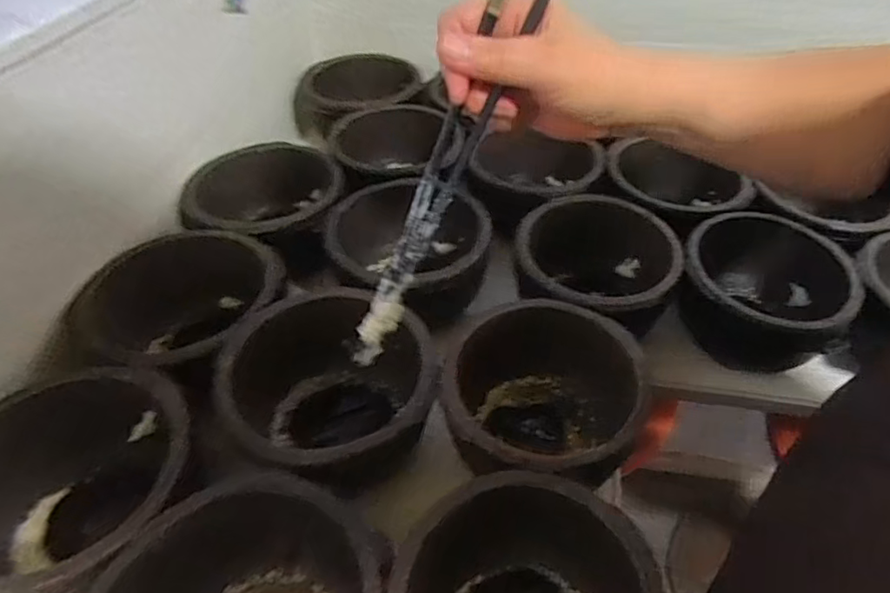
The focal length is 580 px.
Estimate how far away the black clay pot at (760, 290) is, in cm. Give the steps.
Endpoints: (679, 293), (865, 293)
Actual size ~ 17.1 cm
Size in the image = 865 - 679 = 186 px
Depth = focal length * actual size / size in the image = 580 * 17.1 / 186 = 53.3 cm
